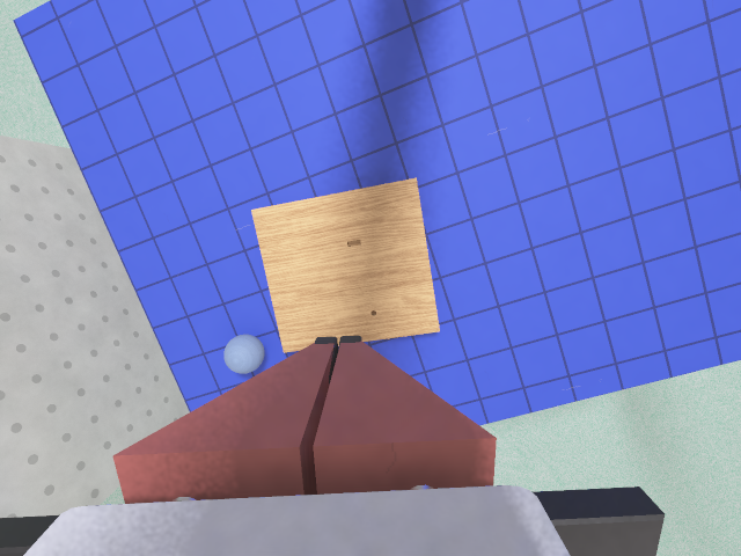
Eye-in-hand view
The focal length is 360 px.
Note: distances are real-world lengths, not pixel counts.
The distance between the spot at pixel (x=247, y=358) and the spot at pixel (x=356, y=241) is 17 cm.
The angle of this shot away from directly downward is 12°.
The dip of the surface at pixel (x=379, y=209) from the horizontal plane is 0°.
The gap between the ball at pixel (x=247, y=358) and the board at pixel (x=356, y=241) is 2 cm.
